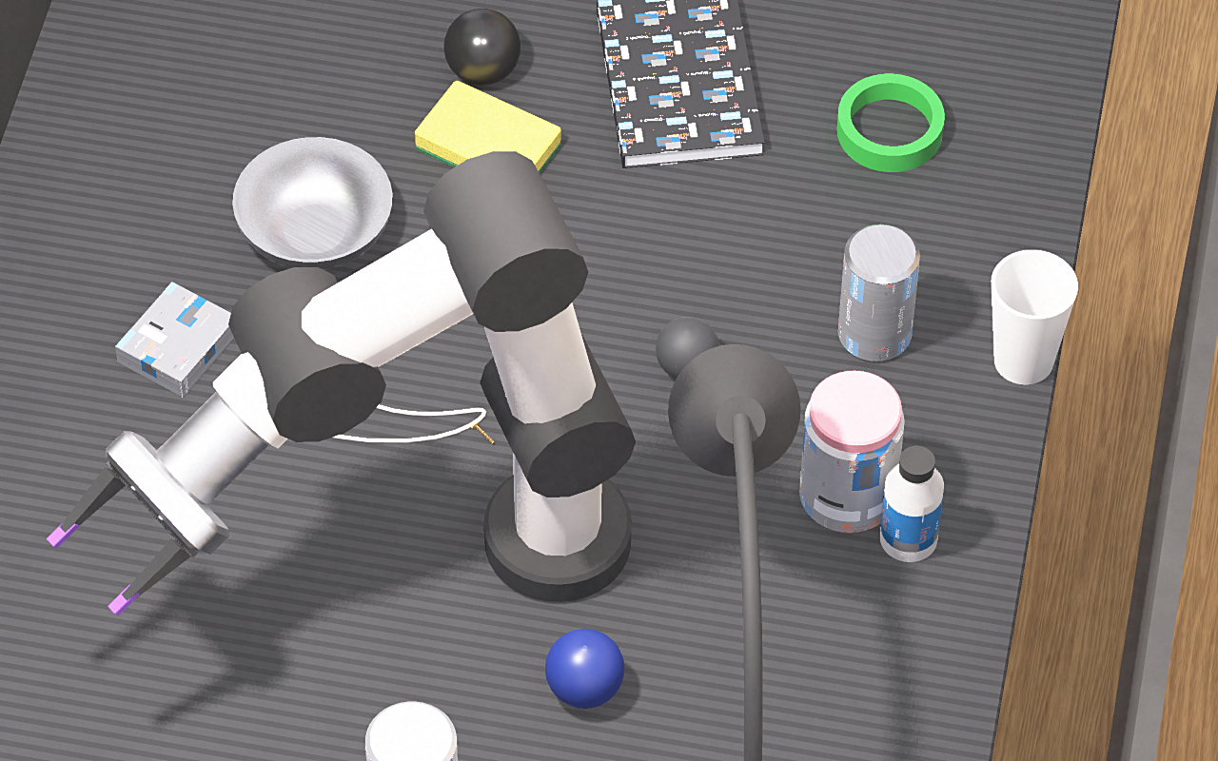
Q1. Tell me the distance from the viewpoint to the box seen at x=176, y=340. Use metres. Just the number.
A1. 3.93

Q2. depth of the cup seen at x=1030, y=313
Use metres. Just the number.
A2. 3.94

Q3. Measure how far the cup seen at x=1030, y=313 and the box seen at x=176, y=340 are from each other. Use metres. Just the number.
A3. 0.76

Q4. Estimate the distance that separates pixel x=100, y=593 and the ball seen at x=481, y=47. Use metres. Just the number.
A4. 0.65

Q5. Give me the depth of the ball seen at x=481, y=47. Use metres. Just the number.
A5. 4.08

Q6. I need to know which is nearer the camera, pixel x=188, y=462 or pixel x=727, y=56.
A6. pixel x=188, y=462

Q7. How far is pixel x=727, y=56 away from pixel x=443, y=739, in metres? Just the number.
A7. 0.84

